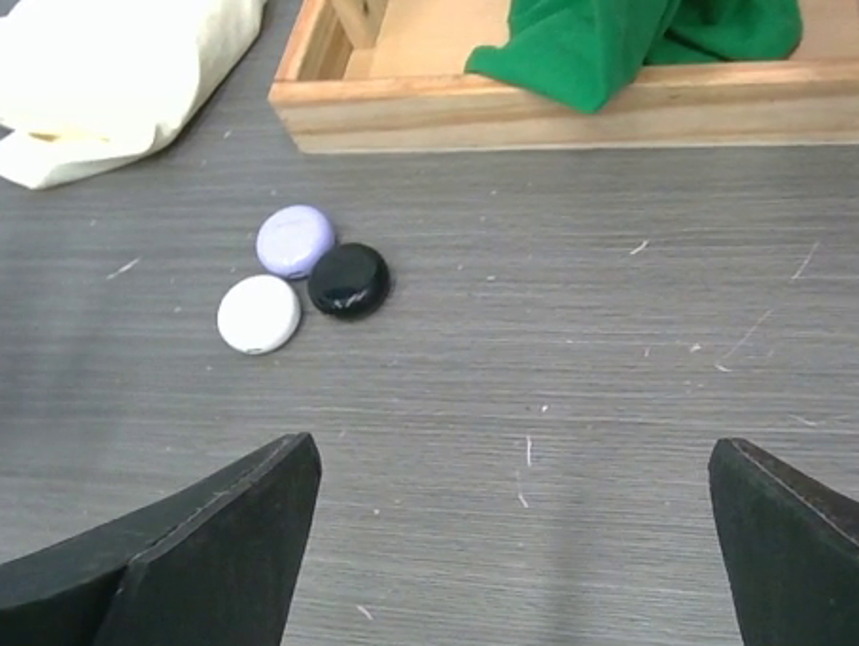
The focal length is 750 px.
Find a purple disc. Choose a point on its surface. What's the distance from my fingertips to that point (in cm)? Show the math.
Where the fingertips would meet: at (510, 454), depth ≈ 14.9 cm
Purple disc: at (298, 233), depth ≈ 45.3 cm
Ahead = object depth - fingertip depth = 45.3 - 14.9 = 30.4 cm
Right of the fingertips ≈ -13.4 cm
Down from the fingertips ≈ -9.8 cm
Distance = sqrt(ahead^2 + right^2 + down^2) = sqrt(30.4^2 + (-13.4)^2 + (-9.8)^2) = 34.6 cm
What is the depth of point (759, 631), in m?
0.122
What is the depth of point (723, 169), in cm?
44.4
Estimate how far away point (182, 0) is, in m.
0.523
